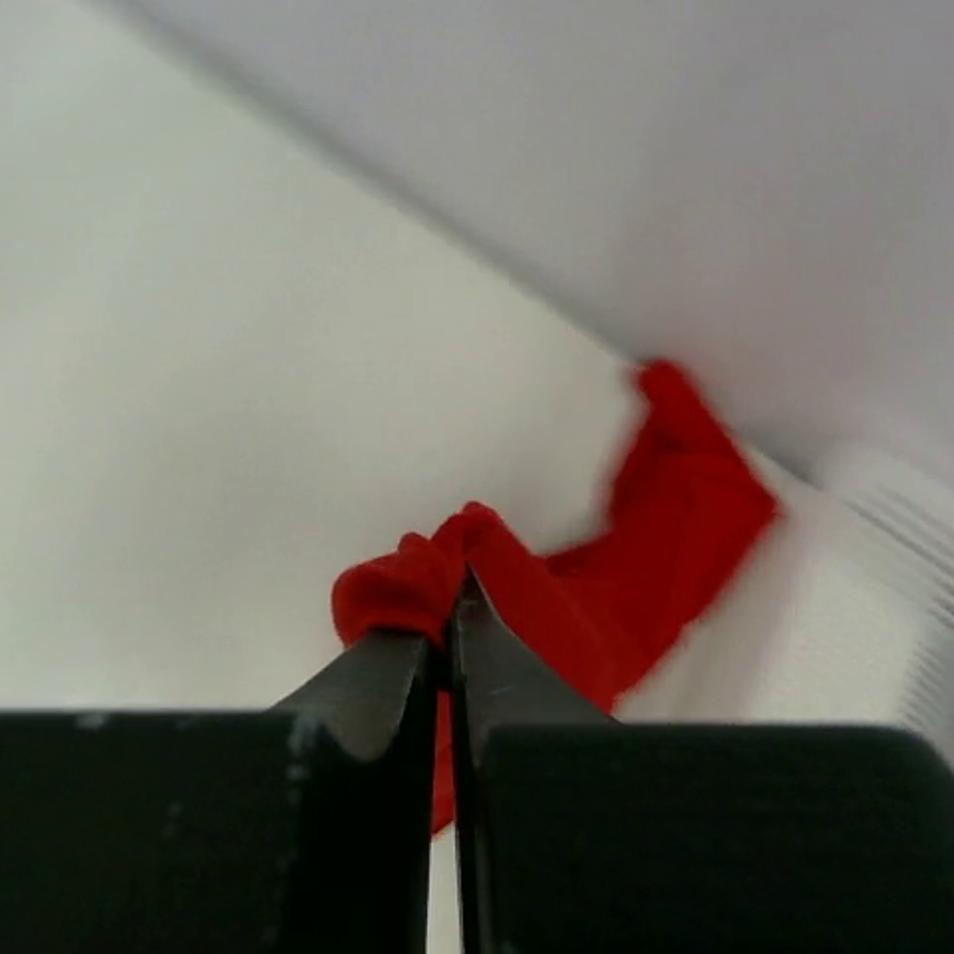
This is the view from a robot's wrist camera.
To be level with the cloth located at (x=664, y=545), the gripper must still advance 23.3cm.
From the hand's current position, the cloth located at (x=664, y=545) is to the right.
